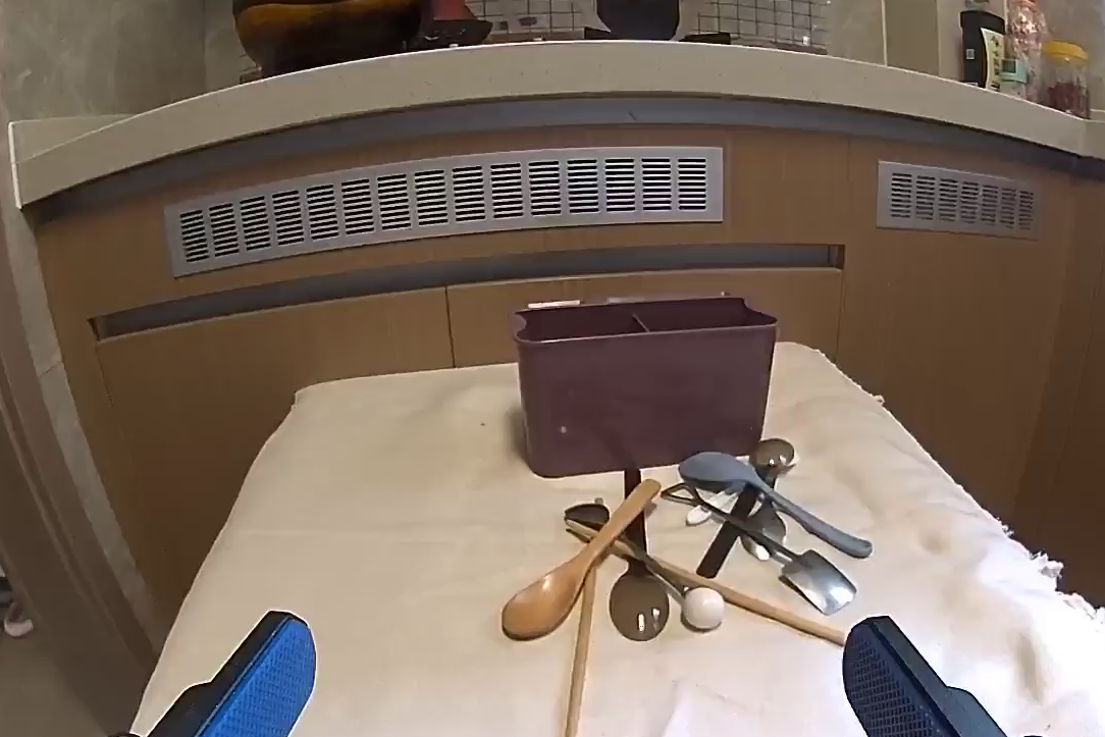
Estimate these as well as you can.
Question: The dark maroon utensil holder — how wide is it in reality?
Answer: Approx. 181 millimeters.

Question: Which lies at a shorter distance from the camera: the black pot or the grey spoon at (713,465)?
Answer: The grey spoon.

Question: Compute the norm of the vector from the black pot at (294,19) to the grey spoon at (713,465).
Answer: Approx. 718 millimeters.

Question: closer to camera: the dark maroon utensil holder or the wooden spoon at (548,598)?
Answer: The wooden spoon.

